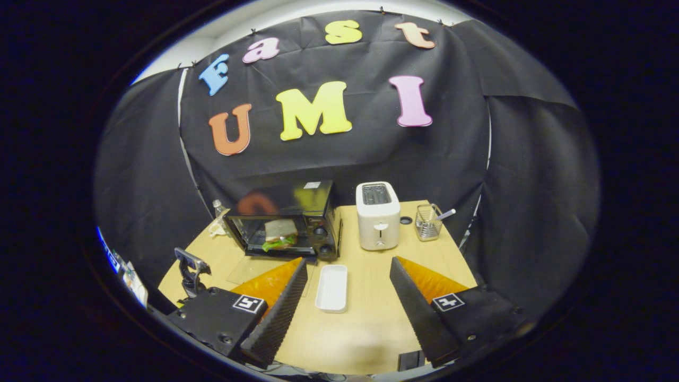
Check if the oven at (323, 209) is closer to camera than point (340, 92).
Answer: Yes.
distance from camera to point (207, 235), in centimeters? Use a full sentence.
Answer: Relative to the camera, point (207, 235) sits at a depth of 67.8 centimeters.
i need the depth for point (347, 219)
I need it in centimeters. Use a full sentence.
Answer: Looking through the camera, point (347, 219) is about 69.7 centimeters away.
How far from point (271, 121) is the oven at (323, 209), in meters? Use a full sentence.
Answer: The oven at (323, 209) and point (271, 121) are 0.640 meters apart.
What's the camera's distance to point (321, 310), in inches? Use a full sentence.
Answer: The camera sees point (321, 310) at a depth of 12.2 inches.
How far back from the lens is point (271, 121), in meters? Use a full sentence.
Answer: The distance between the lens and point (271, 121) is 0.739 meters.
